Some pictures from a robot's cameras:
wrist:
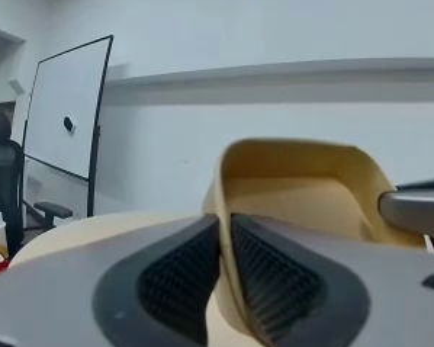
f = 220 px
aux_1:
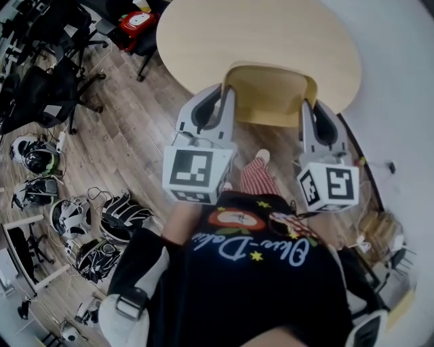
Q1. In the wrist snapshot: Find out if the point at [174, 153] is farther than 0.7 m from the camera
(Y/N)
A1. Y

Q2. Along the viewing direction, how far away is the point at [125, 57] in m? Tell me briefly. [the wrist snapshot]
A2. The point at [125, 57] is at a depth of 1.28 m.

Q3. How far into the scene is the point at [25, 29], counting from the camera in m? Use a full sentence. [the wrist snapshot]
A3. The camera sees the point at [25, 29] at a depth of 1.76 m.

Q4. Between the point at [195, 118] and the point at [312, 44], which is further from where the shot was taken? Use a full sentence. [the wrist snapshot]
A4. Between the point at [312, 44] and the point at [195, 118], the object deeper in the scene is the point at [195, 118].

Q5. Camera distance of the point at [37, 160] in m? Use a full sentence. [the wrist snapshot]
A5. Measured from the camera, the point at [37, 160] is 1.53 m away.

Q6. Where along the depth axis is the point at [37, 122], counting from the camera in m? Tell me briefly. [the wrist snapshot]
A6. The scene depth at the point at [37, 122] is 1.53 m.

